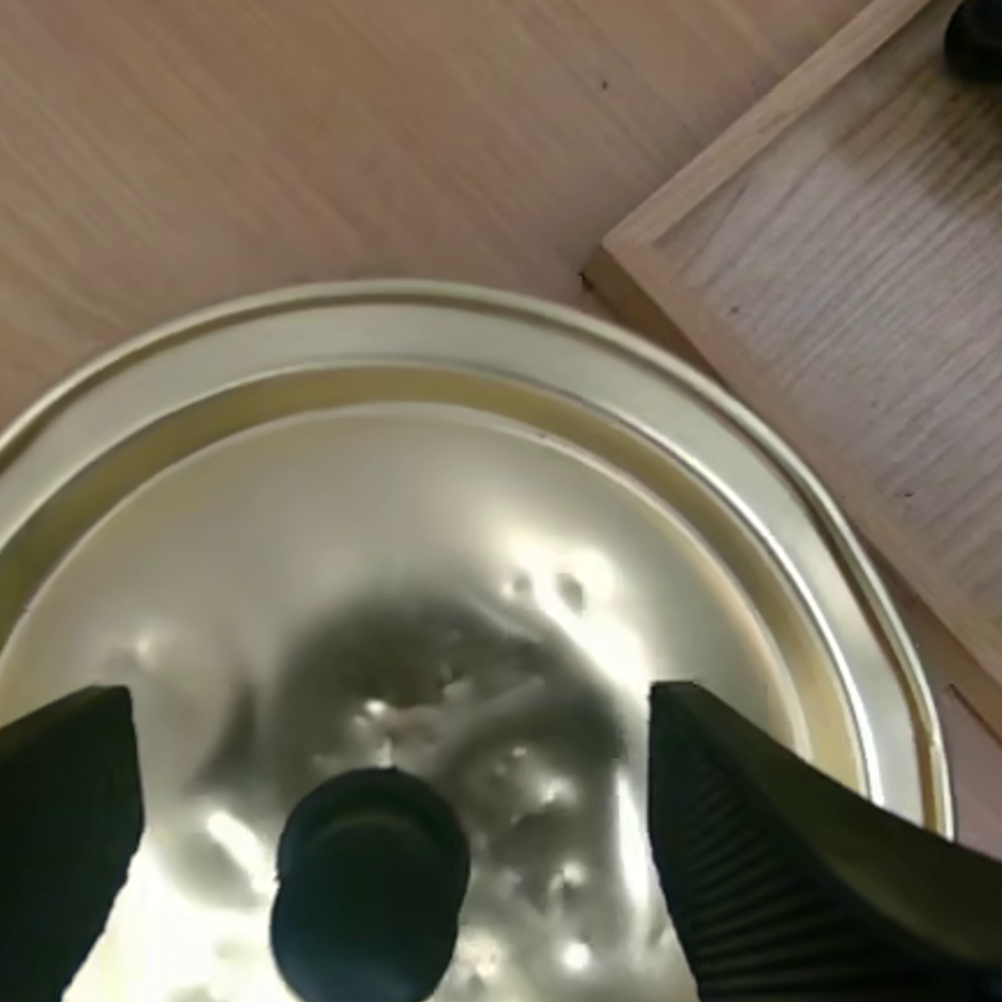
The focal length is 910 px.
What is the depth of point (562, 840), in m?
0.134
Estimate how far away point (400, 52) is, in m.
0.215
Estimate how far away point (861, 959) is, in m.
0.061
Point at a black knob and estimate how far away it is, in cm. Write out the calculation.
Position in the image: (372, 898)
Edge pixels: (278, 886), (463, 904)
Apparent size = sqrt((463 - 278)^2 + (904 - 886)^2) = 186 px
Real size ≈ 2.4 cm
Distance = focal length * real size / apparent size = 910 * 2.4 / 186 = 11.7 cm
